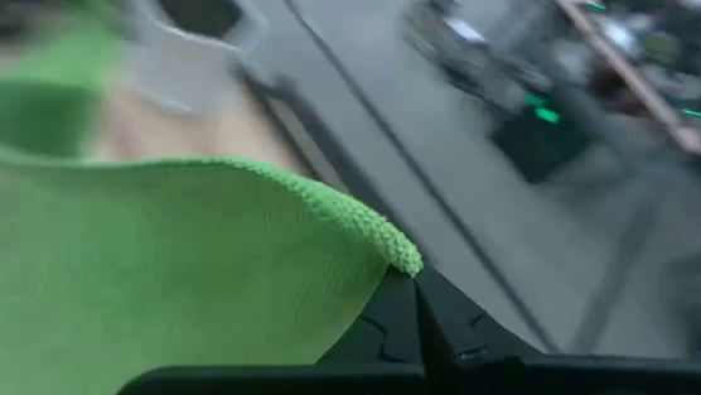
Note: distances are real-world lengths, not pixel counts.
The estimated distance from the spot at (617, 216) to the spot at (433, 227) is 2.02 meters.
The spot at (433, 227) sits 2.02 meters from the camera.
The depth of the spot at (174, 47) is 0.45 meters.
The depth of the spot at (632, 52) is 2.45 meters.
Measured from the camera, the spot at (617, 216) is 3.12 meters away.
